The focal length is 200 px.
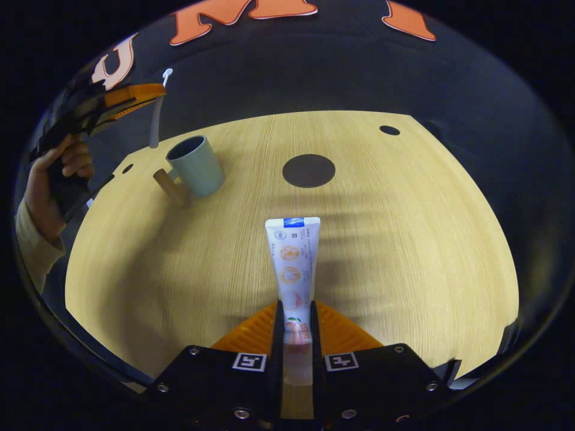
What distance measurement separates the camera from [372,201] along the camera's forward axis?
10.81 inches

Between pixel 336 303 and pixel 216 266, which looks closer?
pixel 336 303

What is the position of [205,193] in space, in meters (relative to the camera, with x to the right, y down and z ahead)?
(-0.152, -0.048, 0.332)

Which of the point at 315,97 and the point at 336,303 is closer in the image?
the point at 336,303

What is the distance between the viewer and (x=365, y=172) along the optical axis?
1.035 ft

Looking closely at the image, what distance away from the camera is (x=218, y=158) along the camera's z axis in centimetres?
40.9

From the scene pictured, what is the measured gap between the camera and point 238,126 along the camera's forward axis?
50.7cm

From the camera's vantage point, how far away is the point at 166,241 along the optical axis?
285 millimetres

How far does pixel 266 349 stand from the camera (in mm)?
74

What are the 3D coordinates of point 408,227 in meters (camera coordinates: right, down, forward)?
(0.175, 0.018, 0.237)

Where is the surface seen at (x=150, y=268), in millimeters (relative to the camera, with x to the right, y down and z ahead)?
(-238, 101, 256)

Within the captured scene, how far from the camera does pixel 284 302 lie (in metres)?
0.123

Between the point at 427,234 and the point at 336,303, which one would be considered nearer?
the point at 336,303

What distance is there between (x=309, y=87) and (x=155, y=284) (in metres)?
0.630

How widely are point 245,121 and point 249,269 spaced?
19.82 inches

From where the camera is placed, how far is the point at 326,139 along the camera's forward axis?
395mm

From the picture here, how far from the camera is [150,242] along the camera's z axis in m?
0.290

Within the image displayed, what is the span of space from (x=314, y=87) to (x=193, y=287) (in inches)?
23.54

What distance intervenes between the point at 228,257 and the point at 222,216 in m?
0.083

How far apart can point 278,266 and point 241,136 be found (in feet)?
1.494

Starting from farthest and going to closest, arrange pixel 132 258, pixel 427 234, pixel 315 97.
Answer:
pixel 315 97, pixel 132 258, pixel 427 234

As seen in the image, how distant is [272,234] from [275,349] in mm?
72

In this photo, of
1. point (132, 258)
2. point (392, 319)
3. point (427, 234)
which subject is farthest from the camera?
point (132, 258)
